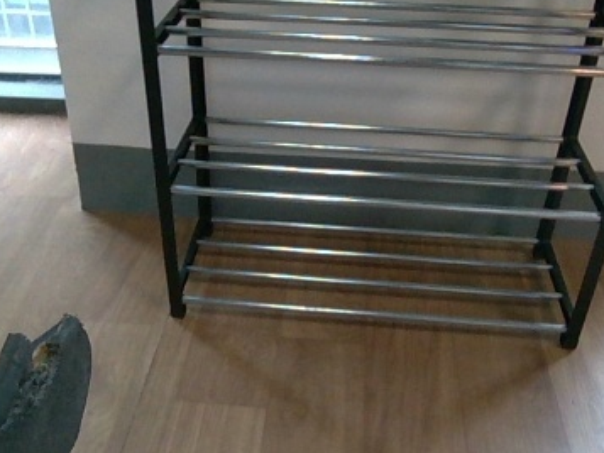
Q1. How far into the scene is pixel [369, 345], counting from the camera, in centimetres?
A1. ~82.1 centimetres

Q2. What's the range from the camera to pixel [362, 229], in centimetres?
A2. ~99.6 centimetres

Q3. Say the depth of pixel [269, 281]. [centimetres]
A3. ~91.6 centimetres

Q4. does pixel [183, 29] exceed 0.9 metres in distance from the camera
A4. no

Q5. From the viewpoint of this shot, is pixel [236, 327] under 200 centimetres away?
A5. yes

